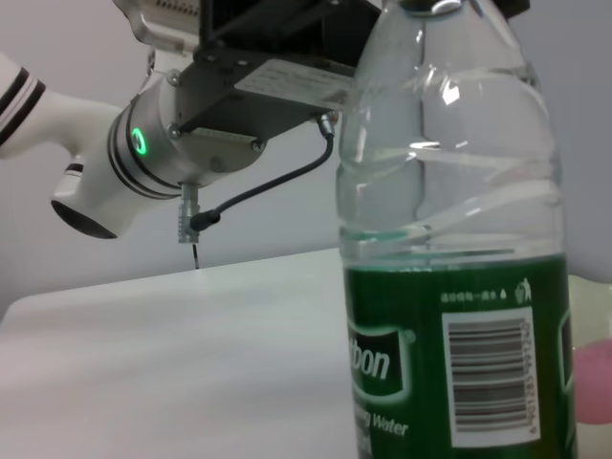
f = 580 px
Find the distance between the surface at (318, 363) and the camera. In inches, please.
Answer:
19.0 in
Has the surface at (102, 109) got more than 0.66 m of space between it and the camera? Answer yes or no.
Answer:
no
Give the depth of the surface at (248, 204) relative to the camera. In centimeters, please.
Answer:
75.5 cm
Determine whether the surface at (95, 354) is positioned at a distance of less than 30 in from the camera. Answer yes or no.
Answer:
yes
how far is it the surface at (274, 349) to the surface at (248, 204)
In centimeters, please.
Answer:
28.5 cm
